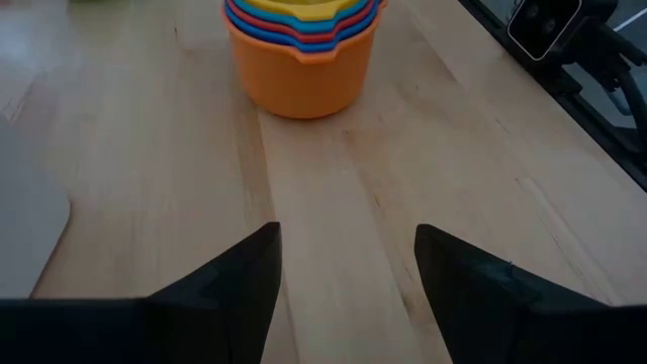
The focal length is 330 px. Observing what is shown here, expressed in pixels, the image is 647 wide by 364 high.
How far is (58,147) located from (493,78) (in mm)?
274

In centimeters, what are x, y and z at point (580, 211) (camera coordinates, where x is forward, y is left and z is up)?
(16.5, -13.0, -1.3)

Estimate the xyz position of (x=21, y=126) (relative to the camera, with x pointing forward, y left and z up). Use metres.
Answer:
(0.183, 0.172, 0.033)

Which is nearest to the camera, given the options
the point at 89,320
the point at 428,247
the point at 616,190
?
the point at 89,320

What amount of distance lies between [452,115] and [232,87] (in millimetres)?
142

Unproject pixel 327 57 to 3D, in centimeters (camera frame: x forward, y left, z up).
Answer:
(14.9, 0.0, 5.8)

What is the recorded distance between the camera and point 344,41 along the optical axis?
0.152 meters

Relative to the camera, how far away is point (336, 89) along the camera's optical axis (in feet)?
0.572

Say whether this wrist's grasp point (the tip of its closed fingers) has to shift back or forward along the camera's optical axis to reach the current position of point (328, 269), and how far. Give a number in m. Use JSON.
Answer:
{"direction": "forward", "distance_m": 0.031}

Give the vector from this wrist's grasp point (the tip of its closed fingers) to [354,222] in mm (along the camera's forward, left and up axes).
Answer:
(46, -3, 1)

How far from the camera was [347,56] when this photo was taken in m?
0.161

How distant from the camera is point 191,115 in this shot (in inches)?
7.66

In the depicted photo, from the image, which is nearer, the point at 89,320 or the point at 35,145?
the point at 89,320

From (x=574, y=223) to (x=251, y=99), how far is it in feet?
0.624

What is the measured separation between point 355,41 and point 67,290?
0.163 meters

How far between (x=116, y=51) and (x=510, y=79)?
0.917 ft

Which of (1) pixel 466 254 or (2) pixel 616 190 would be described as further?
(2) pixel 616 190

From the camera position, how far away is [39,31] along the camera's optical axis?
0.242 m

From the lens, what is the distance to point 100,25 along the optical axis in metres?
0.250

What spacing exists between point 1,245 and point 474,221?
0.192 m

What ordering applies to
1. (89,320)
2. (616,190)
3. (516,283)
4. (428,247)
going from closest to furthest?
(89,320) → (516,283) → (428,247) → (616,190)

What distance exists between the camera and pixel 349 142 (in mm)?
187

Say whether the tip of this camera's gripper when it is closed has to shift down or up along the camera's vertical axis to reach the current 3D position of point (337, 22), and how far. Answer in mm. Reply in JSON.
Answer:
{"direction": "up", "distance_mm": 92}

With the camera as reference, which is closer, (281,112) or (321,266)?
(321,266)

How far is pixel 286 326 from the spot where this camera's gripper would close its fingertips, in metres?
0.046

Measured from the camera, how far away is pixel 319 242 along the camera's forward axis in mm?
148

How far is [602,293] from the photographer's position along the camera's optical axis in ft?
0.458
